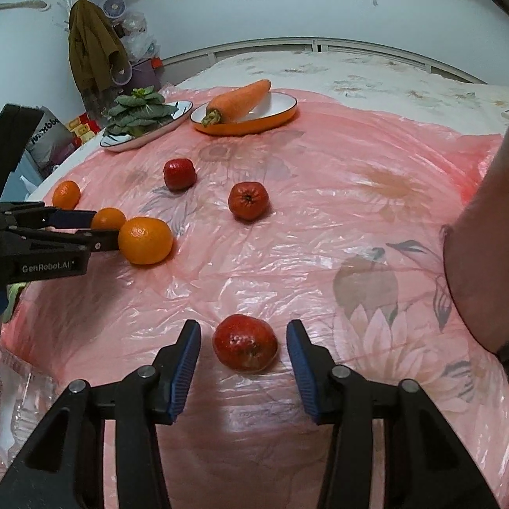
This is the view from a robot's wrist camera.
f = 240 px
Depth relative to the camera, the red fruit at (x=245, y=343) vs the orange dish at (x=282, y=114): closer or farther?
closer
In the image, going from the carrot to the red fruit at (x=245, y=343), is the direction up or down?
down
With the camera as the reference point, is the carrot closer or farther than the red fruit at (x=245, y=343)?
farther
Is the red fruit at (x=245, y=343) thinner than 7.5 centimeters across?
yes
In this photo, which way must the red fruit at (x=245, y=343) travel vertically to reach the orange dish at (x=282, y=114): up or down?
up
